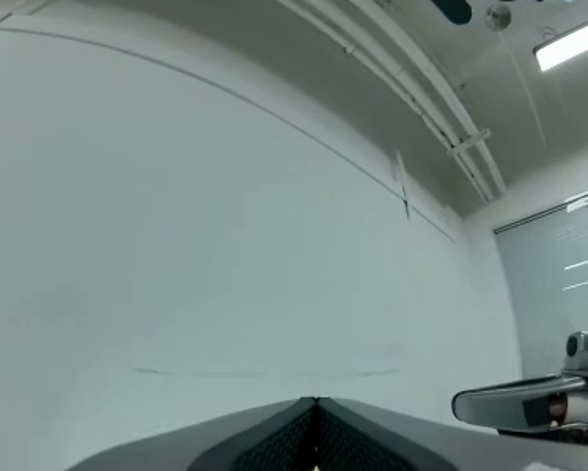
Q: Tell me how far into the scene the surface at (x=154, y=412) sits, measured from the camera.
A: about 15.6 inches
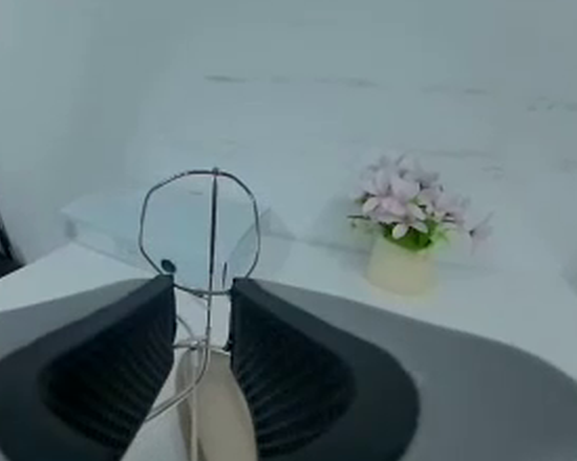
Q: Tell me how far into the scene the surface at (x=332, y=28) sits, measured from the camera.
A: about 19.1 inches
